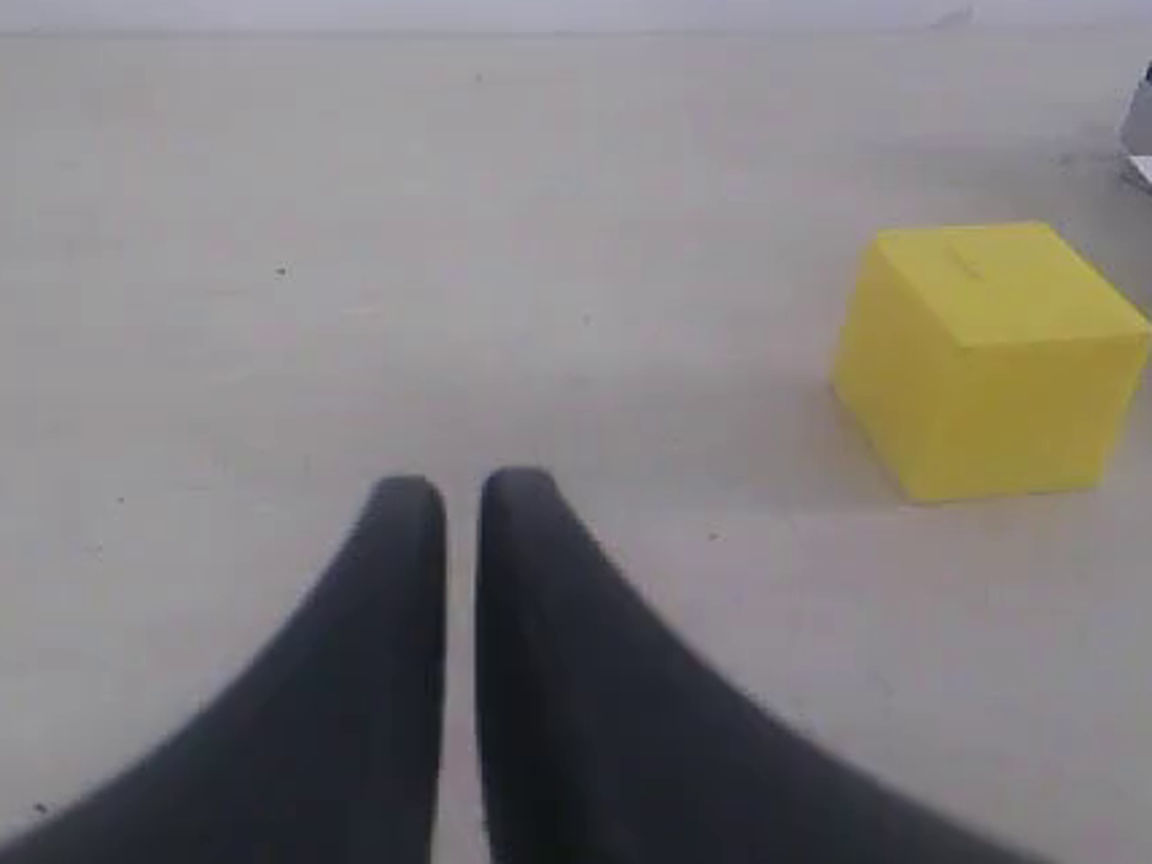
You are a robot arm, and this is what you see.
Edge to edge, how wide is the cube? Measure in inches. Just the number.
=> 3.5
